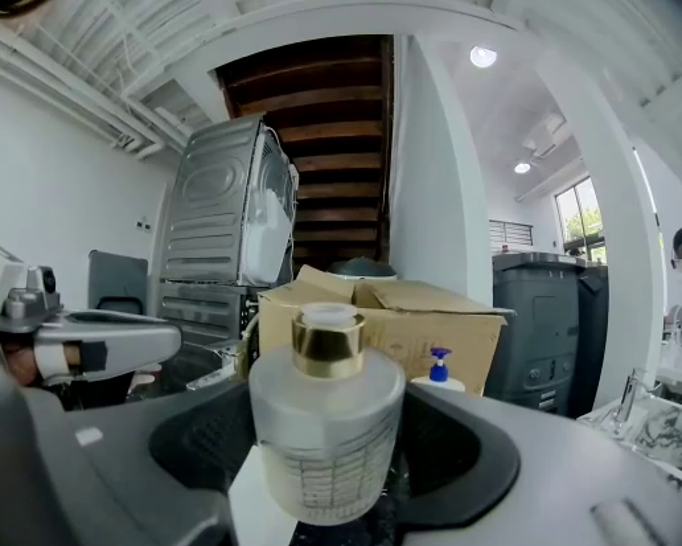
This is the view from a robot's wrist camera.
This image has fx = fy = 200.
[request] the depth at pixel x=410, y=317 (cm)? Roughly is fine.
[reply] 35cm
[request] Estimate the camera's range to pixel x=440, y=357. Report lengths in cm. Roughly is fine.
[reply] 30cm
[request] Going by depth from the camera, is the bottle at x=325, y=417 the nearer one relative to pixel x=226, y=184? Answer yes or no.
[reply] yes
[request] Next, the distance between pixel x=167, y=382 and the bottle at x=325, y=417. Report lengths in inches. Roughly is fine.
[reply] 45in
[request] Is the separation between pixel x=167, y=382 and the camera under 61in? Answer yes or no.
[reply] yes
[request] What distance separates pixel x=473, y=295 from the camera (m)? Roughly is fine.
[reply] 0.56m
